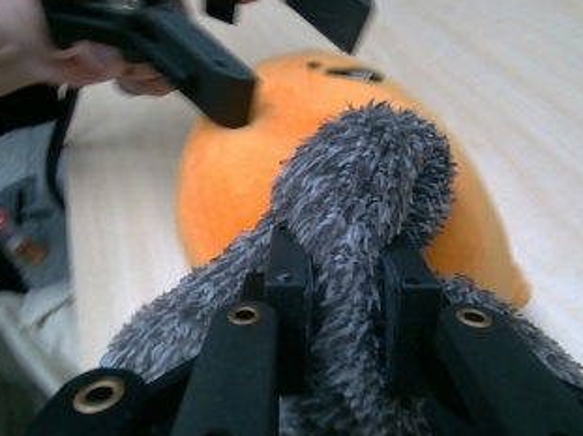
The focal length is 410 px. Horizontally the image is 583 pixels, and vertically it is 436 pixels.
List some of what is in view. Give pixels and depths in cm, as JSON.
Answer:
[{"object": "plush", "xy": [272, 156], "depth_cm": 12.5}]

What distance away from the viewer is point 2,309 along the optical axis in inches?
14.13

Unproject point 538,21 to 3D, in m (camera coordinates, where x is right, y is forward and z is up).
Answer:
(0.195, 0.319, 0.155)

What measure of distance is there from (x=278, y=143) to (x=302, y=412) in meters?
0.080

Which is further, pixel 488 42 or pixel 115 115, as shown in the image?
pixel 115 115

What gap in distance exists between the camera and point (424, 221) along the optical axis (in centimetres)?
10.1

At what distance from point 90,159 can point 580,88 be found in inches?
13.80

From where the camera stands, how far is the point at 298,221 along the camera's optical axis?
0.090m

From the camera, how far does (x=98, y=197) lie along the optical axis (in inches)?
11.31

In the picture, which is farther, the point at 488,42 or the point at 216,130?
the point at 488,42

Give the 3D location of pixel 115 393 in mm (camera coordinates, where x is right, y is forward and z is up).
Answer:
(-24, 56, -24)

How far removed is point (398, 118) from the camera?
0.097 meters

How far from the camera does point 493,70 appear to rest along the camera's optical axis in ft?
0.960

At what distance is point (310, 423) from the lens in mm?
77

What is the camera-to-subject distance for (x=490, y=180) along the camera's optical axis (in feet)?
0.769

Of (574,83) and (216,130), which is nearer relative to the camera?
(216,130)

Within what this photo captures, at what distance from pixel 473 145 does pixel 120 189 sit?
0.238 metres

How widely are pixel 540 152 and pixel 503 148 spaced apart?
2.0 centimetres
